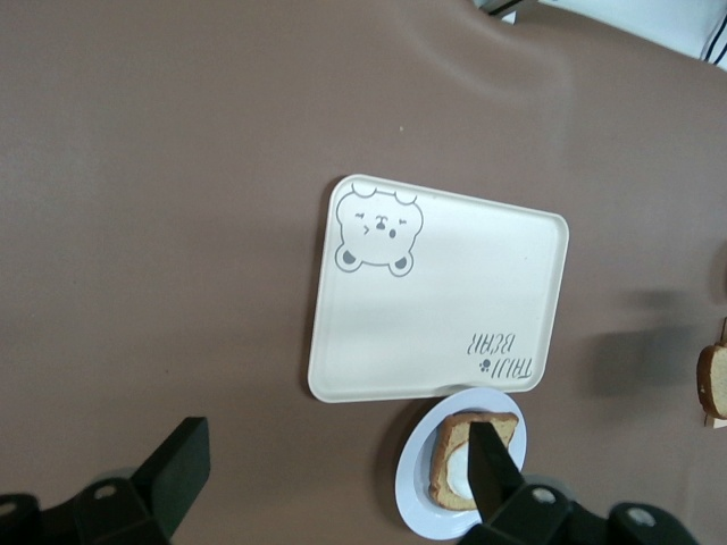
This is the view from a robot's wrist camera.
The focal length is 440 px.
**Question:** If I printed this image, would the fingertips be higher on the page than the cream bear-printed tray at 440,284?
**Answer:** nope

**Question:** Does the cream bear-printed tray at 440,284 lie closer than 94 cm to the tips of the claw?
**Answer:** yep

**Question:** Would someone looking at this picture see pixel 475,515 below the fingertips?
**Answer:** yep

